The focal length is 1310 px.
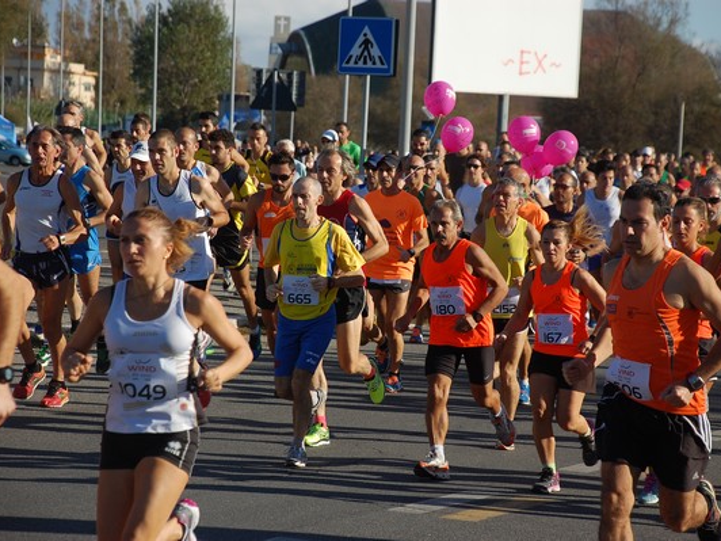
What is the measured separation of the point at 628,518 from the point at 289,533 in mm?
1864

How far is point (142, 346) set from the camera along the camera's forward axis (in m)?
5.31

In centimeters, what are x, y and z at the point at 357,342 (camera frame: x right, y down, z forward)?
(-2, 51, 926)

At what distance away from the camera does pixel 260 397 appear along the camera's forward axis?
1082cm

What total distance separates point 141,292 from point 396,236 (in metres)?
6.79

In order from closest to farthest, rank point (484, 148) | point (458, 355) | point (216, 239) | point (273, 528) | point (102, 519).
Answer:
point (102, 519) < point (273, 528) < point (458, 355) < point (216, 239) < point (484, 148)

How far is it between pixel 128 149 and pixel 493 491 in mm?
7393

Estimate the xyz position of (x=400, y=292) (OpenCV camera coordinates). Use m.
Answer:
(0.37, 0.20, 12.01)

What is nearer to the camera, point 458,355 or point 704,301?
point 704,301

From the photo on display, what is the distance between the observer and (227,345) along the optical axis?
5453 mm

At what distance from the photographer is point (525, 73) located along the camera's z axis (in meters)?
21.9

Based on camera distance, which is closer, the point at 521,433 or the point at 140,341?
the point at 140,341

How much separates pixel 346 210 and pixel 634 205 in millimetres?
4363

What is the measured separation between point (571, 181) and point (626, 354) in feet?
20.9

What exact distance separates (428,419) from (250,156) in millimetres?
10490

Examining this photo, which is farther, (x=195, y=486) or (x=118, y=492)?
(x=195, y=486)

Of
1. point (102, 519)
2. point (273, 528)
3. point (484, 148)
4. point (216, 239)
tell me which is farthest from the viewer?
point (484, 148)

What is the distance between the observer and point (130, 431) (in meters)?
5.27

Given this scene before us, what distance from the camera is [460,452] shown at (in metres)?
9.12

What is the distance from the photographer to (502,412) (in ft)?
29.6

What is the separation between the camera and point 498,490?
8.00 m

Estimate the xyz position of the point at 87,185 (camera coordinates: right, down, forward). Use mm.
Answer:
(-2243, -701, 10789)

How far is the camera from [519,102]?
7576cm
